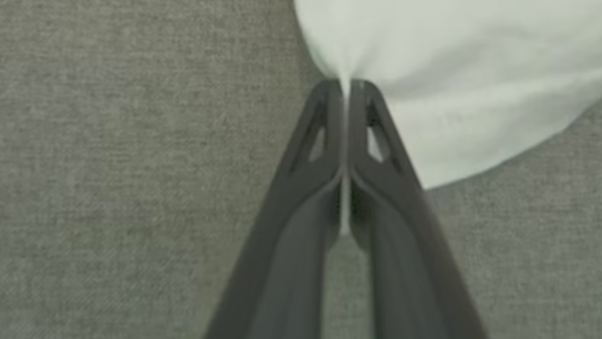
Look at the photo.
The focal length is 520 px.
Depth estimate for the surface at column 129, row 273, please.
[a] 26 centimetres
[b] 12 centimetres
b
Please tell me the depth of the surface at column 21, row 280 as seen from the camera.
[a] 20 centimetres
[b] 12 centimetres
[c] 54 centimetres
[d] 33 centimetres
b
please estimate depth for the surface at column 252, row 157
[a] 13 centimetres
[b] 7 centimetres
a
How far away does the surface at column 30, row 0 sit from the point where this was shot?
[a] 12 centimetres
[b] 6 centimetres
a
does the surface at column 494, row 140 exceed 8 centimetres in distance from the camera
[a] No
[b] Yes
b
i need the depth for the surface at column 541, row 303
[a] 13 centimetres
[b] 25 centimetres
a
